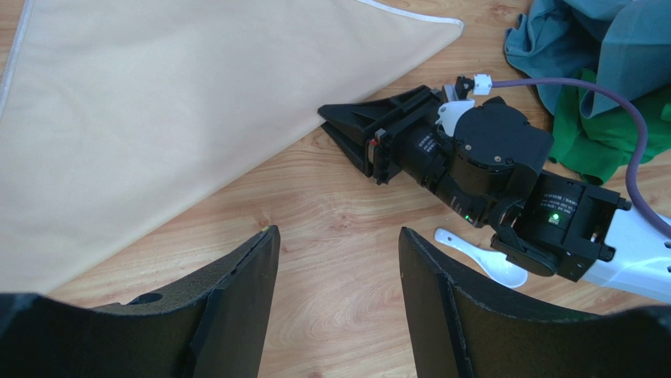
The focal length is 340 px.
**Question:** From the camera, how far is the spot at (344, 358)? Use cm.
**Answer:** About 38.2 cm from the camera.

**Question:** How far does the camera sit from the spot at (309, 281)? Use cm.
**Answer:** About 37.9 cm.

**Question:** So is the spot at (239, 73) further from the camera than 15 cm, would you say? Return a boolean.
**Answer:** true

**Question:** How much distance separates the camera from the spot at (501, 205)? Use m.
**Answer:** Approximately 0.282 m.

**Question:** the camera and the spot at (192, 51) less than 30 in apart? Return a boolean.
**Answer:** true

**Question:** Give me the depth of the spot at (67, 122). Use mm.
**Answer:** Around 320 mm.

